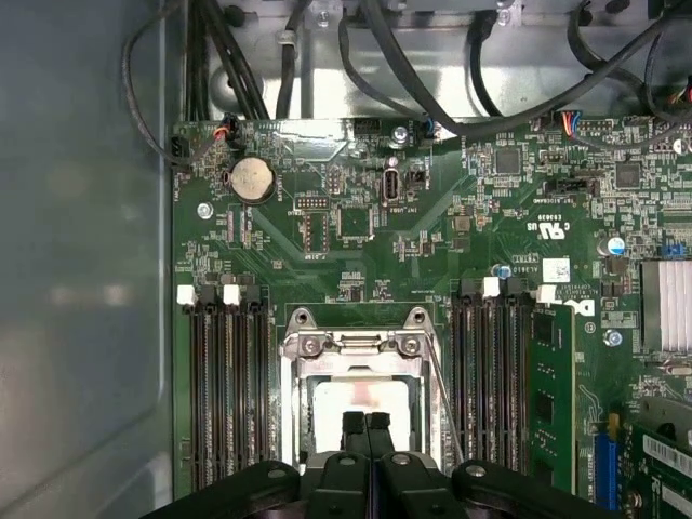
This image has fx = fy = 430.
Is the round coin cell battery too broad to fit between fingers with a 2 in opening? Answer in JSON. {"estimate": false}
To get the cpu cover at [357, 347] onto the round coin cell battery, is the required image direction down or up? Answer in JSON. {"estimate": "up"}
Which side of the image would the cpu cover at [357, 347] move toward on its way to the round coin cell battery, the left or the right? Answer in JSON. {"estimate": "left"}
